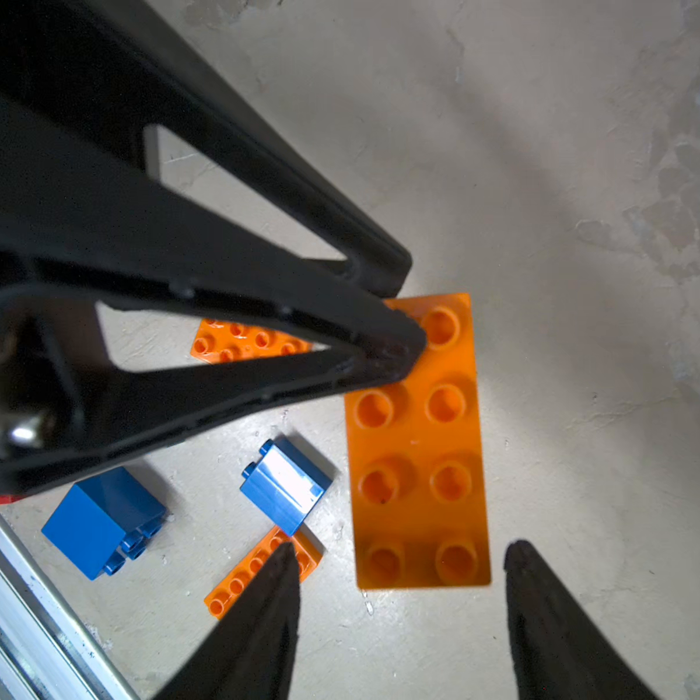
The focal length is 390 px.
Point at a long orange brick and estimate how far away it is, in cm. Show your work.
Location: (419, 448)
Endpoints: (348, 448), (480, 439)
Span in the image = sqrt((480 - 348)**2 + (448 - 439)**2) = 132 px
Physical span ~ 3.5 cm
Distance = focal length * physical span / span in the image = 390 * 3.5 / 132 = 10.3 cm
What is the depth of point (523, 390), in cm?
22.5
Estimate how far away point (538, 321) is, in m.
0.225
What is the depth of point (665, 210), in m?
0.220
